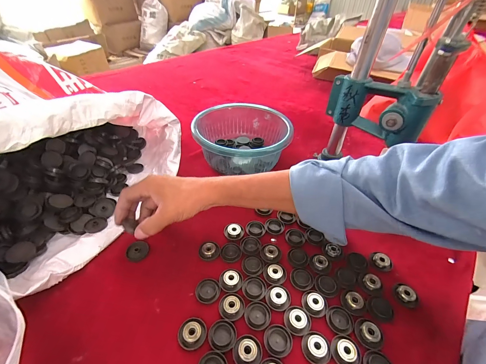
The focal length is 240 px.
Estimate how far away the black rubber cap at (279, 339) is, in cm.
28.5
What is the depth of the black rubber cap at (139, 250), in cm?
36.2
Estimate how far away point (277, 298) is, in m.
0.317
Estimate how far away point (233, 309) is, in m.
0.304
